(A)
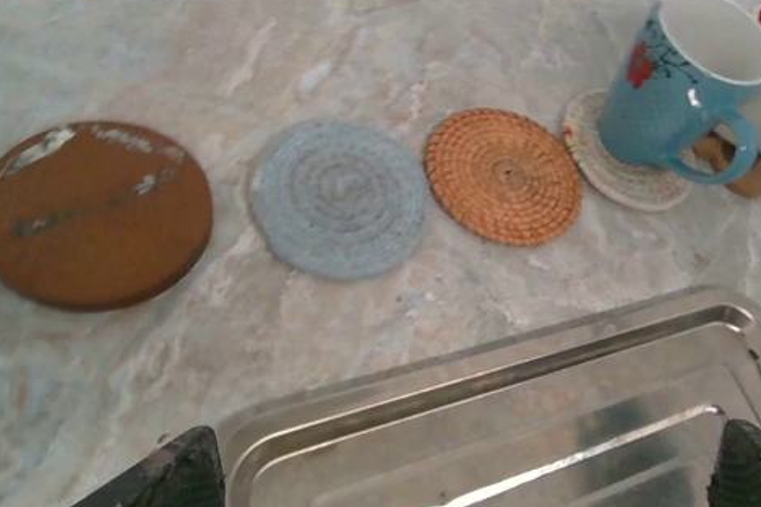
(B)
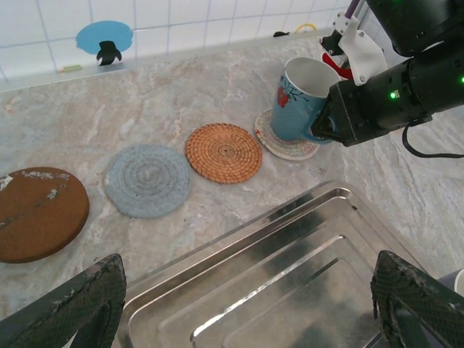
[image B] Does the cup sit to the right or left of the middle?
right
